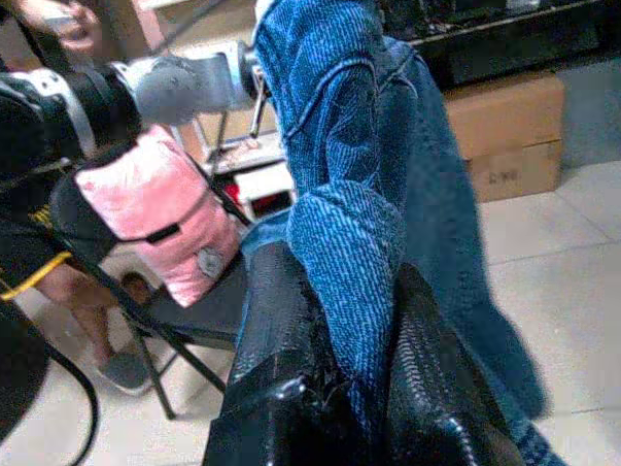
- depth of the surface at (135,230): 0.909 meters
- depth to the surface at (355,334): 0.061 meters
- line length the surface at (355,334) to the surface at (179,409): 1.195 meters
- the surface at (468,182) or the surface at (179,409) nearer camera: the surface at (468,182)
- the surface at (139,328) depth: 0.962 meters
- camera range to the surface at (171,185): 0.934 meters
